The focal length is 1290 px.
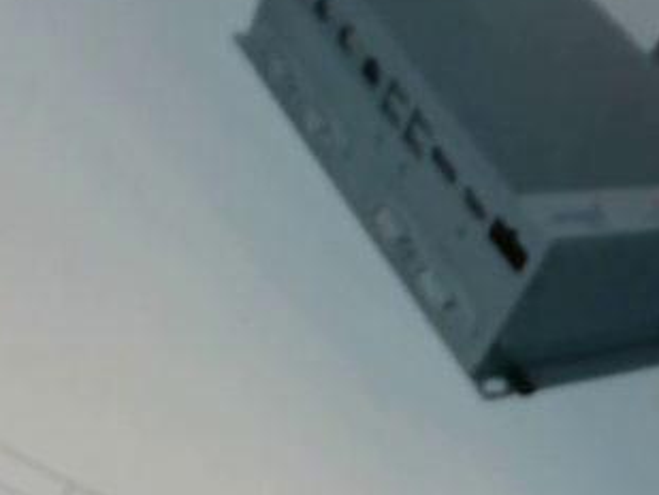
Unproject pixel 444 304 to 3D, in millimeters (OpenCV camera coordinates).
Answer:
(10, 5, 118)

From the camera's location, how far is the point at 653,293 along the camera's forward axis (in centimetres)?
11.6

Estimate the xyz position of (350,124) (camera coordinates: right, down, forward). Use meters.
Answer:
(0.002, -0.011, 0.119)

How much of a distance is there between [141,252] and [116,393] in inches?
0.56

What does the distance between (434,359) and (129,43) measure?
4.2 cm

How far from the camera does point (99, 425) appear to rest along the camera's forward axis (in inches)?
5.12

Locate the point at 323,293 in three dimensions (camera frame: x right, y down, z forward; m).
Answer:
(-0.001, 0.004, 0.126)

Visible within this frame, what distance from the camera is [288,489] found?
128 mm

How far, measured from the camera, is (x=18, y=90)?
0.129m

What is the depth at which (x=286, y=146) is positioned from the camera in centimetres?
12.6

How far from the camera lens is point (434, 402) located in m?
0.125

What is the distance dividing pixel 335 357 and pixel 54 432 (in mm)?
29

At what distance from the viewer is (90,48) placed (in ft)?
0.419

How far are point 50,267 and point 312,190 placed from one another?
2.7cm

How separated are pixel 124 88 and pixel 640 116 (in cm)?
4.9

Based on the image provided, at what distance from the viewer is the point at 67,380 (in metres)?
0.130

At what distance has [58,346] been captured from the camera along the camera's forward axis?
13.0cm
